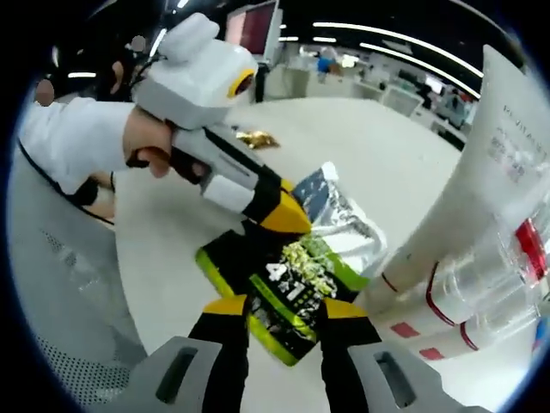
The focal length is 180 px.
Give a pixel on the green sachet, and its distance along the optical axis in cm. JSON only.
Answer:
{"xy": [288, 284], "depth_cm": 13.5}

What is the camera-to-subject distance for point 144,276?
0.12 meters

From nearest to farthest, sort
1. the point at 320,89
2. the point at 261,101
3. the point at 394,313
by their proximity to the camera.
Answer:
the point at 394,313 → the point at 261,101 → the point at 320,89

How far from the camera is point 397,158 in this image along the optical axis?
1.028 feet

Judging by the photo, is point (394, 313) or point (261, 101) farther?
point (261, 101)

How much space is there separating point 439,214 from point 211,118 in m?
0.15

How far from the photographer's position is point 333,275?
14.2cm

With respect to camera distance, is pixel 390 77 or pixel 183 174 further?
pixel 390 77

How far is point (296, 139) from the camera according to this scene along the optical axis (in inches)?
12.01

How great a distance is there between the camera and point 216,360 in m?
0.05

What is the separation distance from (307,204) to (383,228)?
0.10 m

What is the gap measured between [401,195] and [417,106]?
1797mm

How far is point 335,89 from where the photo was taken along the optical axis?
83.44 inches

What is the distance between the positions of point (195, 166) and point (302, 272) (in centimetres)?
11.4

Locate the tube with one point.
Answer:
(481,198)

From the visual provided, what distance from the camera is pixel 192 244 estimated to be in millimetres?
152

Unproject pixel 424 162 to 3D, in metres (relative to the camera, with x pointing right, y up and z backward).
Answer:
(0.336, 0.128, -0.336)

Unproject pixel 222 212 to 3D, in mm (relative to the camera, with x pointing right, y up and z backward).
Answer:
(-66, 3, -181)

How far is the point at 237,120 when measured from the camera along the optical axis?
357mm
